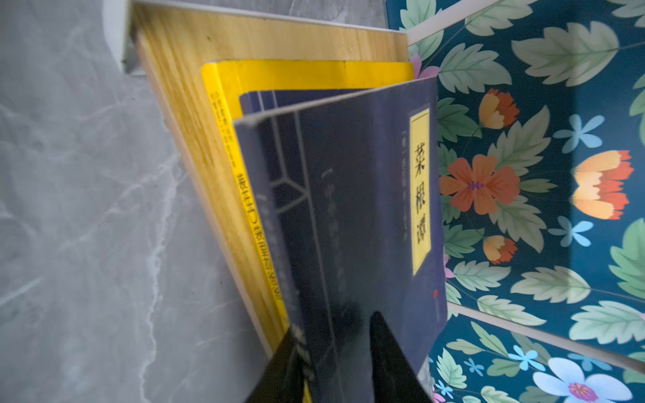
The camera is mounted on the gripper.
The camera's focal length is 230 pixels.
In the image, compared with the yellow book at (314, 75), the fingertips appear lower.
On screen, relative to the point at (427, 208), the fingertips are lower.
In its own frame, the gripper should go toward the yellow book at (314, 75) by 9 mm to the left and 87 mm up.
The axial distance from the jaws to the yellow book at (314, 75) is 58 mm.
